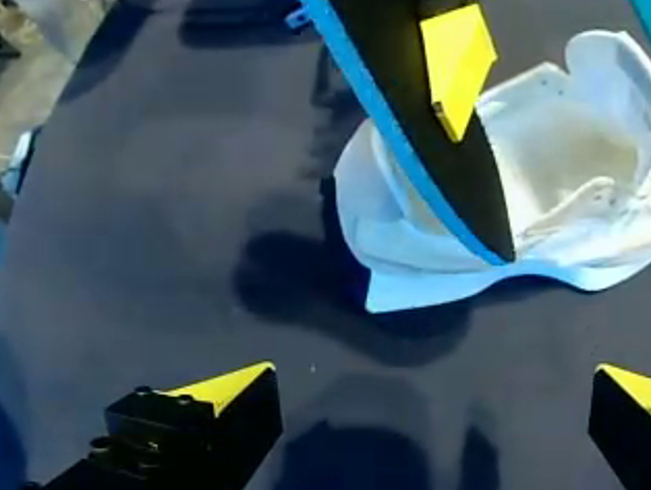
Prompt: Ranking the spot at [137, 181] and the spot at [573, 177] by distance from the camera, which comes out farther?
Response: the spot at [137, 181]

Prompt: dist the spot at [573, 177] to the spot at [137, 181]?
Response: 323 mm

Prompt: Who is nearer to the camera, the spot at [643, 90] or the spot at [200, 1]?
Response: the spot at [643, 90]

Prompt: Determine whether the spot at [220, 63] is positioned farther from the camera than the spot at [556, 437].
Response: yes

